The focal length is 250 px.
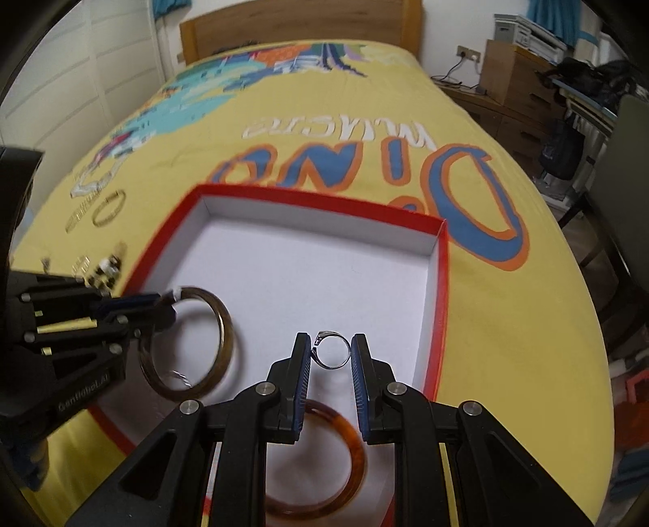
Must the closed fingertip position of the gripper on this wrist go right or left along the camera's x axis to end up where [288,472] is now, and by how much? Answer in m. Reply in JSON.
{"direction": "left", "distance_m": 0.024}

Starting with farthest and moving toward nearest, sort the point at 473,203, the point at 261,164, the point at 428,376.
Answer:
1. the point at 261,164
2. the point at 473,203
3. the point at 428,376

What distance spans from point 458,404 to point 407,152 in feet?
0.889

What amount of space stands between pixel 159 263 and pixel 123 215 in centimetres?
16.2

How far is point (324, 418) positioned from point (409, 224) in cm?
13.6

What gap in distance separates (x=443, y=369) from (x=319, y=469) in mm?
95

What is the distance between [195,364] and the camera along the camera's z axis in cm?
14.2

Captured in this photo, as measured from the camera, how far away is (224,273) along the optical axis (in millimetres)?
180

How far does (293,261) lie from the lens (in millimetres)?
184

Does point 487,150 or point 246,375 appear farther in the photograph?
point 487,150

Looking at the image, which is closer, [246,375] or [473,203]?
[246,375]

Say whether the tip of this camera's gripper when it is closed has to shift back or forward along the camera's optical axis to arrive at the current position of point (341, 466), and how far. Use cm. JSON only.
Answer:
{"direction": "back", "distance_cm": 2.0}

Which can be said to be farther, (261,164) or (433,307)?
(261,164)

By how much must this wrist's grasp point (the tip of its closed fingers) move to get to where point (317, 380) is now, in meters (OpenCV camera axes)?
(-0.008, 0.024, 0.008)

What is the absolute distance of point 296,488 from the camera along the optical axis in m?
0.102

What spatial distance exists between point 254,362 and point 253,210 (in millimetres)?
118

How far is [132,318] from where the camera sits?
0.119 meters

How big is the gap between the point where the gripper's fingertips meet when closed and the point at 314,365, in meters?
0.024

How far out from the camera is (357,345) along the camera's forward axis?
0.347 feet

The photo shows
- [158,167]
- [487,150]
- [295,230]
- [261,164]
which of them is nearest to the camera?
[295,230]

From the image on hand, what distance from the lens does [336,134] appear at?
29.6cm

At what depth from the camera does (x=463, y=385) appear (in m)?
0.130

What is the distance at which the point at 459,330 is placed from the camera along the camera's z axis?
0.149m

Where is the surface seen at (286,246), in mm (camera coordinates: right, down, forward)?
(-34, -24, 191)

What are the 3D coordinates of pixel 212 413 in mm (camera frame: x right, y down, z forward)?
(-39, 45, 67)

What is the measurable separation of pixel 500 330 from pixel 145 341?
24.8 cm

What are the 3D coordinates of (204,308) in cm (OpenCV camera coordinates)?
(-9.1, 2.3, 16.5)
